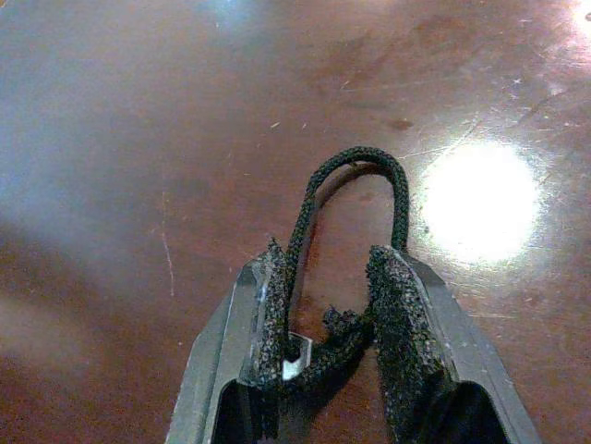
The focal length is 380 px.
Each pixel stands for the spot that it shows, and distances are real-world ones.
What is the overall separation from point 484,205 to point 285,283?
0.064 m

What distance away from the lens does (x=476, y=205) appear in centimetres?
11.1

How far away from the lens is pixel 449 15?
0.499ft

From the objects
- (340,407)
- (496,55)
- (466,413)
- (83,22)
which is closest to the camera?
(466,413)

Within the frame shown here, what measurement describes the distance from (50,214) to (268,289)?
14.4 cm

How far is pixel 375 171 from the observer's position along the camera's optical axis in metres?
0.127

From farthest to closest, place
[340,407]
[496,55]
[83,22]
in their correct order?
1. [83,22]
2. [496,55]
3. [340,407]

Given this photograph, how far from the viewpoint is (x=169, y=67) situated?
0.201 m

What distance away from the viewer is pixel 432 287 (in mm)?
78

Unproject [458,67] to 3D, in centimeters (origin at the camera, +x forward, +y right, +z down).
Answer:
(13.7, 5.9, -5.6)

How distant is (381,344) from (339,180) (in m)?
0.061

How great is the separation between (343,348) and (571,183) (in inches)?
3.15

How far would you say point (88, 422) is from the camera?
11.0 centimetres

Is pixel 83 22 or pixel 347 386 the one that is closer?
pixel 347 386

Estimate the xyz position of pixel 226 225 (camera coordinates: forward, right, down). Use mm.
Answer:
(133, -25, 2)

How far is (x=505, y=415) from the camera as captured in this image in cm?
5.8

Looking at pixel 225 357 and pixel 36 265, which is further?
pixel 36 265

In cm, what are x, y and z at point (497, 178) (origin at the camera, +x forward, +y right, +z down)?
(11.3, 6.1, -1.3)

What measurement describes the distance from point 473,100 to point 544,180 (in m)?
0.038

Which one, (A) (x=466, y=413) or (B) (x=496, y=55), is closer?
(A) (x=466, y=413)

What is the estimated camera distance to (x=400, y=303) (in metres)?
0.076

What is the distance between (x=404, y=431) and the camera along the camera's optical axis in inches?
2.80

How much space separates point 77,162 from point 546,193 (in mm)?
201
